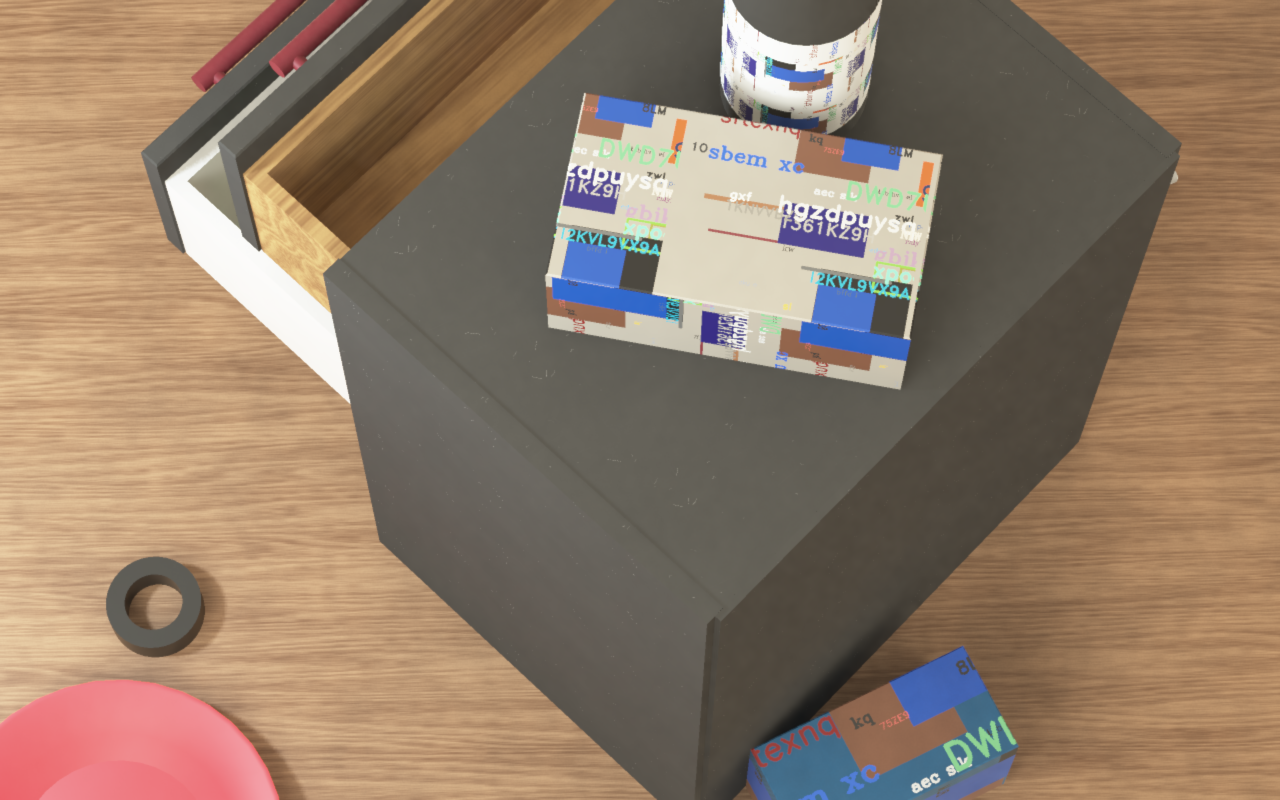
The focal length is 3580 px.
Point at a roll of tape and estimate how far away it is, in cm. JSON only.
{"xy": [145, 578], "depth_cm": 199.2}
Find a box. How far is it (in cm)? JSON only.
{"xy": [741, 240], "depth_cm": 157.8}
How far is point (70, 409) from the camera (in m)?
2.043
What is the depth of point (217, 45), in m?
2.122
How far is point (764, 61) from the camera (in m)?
1.580
